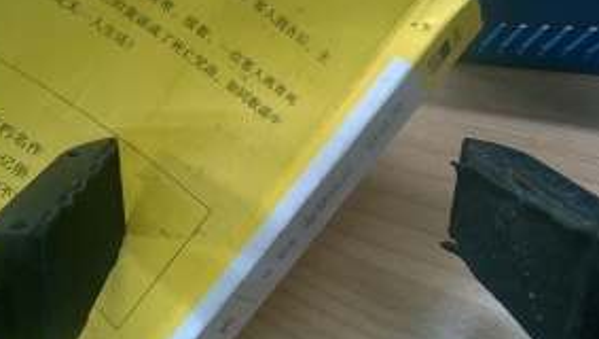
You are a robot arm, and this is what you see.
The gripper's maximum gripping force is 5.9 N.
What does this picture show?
A yellow book with Chinese text lies on a wood-grain surface between two dark gripper fingers, with part of a blue object in the top right corner.
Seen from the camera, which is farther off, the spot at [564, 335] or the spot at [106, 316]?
the spot at [106, 316]
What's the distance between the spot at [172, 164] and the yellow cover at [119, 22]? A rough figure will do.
0.04 m
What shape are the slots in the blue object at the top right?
They are narrow, elongated slits.
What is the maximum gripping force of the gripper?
The gripper's maximum gripping force is 5.9 N.
